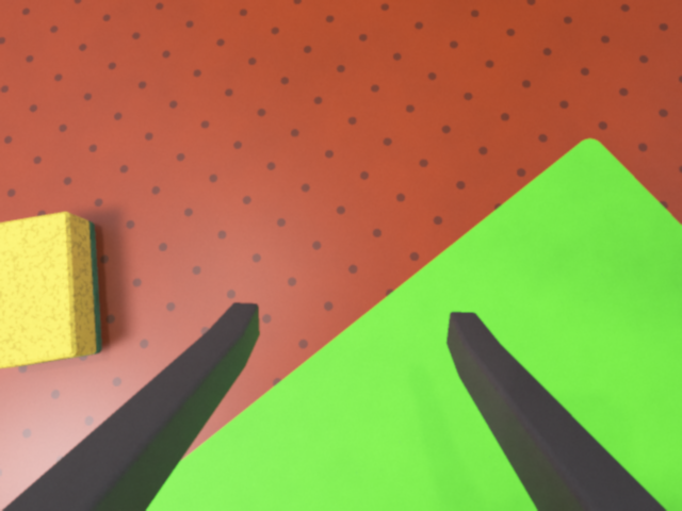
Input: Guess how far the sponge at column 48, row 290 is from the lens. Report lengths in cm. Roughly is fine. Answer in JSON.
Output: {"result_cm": 28}
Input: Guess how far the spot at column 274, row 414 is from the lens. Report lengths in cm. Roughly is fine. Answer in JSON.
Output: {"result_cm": 29}
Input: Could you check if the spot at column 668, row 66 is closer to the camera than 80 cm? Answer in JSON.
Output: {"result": true}
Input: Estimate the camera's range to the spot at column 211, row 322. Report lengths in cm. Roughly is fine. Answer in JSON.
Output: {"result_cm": 31}
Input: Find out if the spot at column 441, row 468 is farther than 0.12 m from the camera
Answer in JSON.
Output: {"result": true}
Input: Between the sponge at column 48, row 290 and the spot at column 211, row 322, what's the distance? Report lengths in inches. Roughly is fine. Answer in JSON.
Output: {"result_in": 4}
